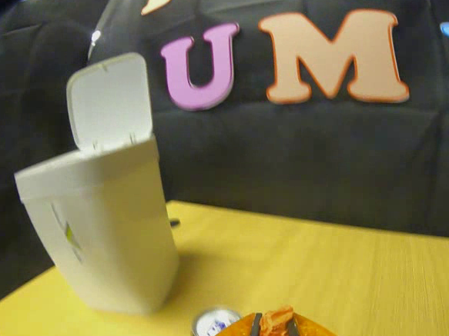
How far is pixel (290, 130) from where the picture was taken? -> ~0.653 m
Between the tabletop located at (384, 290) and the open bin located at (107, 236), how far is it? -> ~0.431 m
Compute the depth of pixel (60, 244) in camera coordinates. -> ~0.301 m
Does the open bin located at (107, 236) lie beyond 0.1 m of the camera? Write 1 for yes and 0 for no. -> 1
